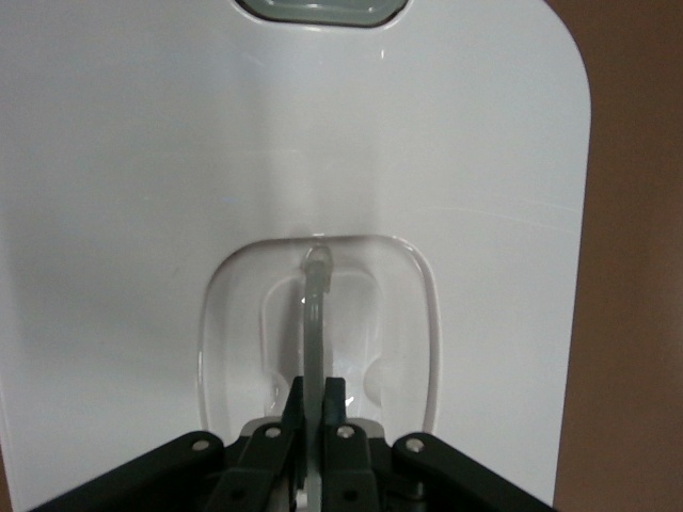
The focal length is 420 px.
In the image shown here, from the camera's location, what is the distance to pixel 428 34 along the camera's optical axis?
0.152 m

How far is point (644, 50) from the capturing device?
1.131ft

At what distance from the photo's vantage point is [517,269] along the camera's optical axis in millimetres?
181

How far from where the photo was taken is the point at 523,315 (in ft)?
0.610

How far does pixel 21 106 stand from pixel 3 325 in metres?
0.073

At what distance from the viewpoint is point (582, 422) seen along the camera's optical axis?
1.299 feet

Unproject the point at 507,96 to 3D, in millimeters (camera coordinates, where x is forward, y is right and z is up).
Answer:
(164, 65, 65)

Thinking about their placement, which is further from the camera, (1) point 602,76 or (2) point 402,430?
(1) point 602,76

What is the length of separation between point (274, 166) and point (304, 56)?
0.040 metres

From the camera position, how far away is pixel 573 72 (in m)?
0.167

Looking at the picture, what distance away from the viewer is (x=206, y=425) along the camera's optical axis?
0.526ft

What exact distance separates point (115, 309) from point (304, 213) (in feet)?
0.250

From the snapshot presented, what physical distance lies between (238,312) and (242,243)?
27mm

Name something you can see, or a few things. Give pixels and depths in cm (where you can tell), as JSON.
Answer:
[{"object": "clear handle", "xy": [313, 310]}, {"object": "thin bar", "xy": [316, 386], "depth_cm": 14.0}]

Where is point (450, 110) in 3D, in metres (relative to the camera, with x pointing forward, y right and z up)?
(0.160, 0.041, 0.058)

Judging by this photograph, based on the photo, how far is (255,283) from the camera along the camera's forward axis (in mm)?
158

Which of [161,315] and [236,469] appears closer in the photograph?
[236,469]

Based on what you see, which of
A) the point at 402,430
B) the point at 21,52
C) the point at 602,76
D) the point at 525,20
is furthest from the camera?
the point at 602,76
